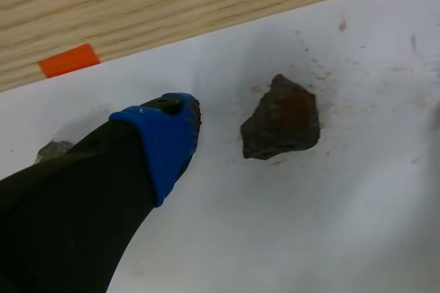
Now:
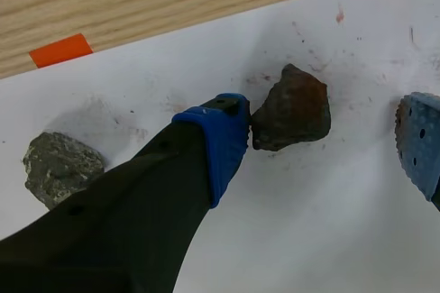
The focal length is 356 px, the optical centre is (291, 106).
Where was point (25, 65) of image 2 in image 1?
[34, 75]
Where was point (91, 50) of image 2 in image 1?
[98, 60]
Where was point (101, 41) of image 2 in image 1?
[108, 51]
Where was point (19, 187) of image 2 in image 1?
hidden
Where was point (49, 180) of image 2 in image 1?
hidden
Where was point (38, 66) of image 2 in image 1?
[47, 76]
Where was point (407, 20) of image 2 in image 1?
[409, 28]
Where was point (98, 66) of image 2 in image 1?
[105, 75]
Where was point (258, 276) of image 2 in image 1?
[263, 282]
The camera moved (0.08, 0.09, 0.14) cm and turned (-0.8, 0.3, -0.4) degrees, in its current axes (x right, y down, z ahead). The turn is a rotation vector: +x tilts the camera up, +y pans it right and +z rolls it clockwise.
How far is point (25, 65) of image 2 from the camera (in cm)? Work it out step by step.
Match in image 1: (34, 75)
Lens distortion: small
Corrected for the turn = (34, 75) rotated by (0.8, -0.3, 0.4) degrees = (31, 68)
Shift in x = 31 - 25 = 6 px, too small to triangulate
Depth by eye ≈ 11.6 cm
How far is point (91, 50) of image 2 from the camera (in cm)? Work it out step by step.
Match in image 1: (98, 60)
Lens distortion: small
Corrected for the turn = (98, 60) rotated by (0.8, -0.3, 0.4) degrees = (96, 53)
Shift in x = 96 - 91 = 5 px, too small to triangulate
Depth by eye ≈ 11.4 cm
